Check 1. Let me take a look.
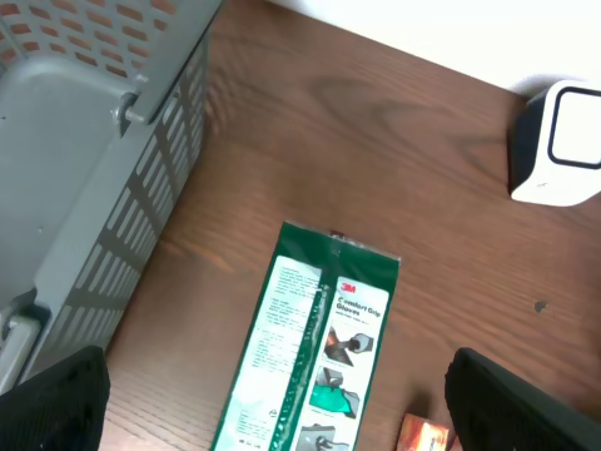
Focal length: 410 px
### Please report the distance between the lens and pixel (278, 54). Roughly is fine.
516 millimeters

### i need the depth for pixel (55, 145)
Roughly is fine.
420 millimeters

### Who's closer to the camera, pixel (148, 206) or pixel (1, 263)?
Pixel (148, 206)

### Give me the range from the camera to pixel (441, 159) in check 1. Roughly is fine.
512 millimeters

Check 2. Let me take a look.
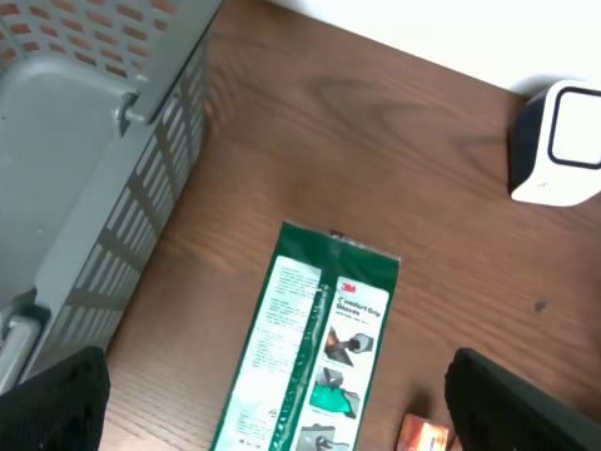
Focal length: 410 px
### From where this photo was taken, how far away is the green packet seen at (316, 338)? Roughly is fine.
423 millimeters

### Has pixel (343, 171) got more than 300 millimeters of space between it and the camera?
Yes

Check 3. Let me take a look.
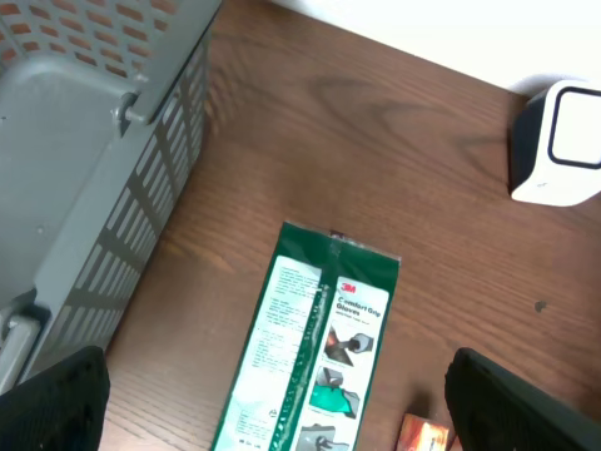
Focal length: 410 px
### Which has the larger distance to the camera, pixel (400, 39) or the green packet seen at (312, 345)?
Pixel (400, 39)

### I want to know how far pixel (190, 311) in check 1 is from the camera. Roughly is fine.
420 millimeters

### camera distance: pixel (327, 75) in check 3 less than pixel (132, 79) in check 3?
No

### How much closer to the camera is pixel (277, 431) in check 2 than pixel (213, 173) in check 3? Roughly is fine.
69 millimeters

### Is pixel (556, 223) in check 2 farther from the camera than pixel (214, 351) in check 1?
Yes

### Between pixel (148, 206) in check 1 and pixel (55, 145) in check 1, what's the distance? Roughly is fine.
213 millimeters

